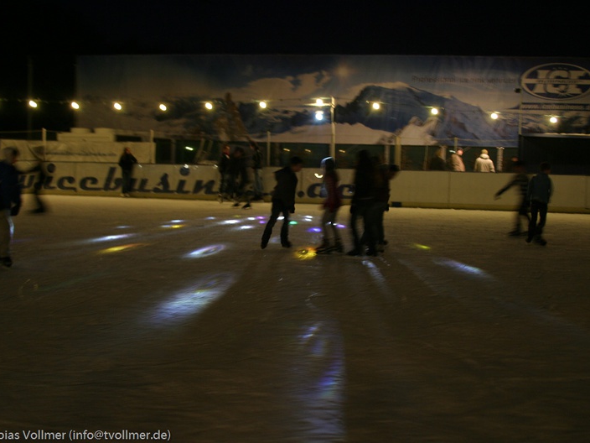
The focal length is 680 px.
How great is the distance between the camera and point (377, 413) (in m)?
3.75

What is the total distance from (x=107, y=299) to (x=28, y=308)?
2.46 feet

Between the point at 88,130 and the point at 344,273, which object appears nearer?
the point at 344,273

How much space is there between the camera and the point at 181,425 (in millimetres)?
3554

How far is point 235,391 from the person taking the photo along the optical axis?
13.4 ft

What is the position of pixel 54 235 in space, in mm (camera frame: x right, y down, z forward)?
(-4330, 248, 12260)

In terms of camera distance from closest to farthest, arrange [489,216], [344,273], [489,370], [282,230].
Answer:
[489,370]
[344,273]
[282,230]
[489,216]

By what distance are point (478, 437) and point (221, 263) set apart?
630 cm

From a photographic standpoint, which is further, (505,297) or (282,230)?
(282,230)

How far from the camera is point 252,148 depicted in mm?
23581

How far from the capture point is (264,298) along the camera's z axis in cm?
700

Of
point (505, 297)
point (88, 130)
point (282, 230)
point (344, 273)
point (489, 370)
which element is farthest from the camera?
point (88, 130)

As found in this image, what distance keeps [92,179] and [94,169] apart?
1.14 ft

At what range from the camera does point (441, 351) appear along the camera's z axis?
504cm

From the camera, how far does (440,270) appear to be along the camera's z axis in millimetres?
8956

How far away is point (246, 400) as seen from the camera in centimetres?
394

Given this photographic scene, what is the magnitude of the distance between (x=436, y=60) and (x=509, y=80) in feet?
10.7

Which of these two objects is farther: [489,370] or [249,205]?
[249,205]

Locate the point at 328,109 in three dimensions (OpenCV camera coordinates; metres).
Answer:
(1.41, -4.78, 28.88)

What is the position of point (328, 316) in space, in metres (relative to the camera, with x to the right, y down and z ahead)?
(0.30, 0.86, 6.15)

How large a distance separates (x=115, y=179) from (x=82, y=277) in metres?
17.2

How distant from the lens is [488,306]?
21.8ft

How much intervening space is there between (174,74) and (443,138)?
41.4 feet
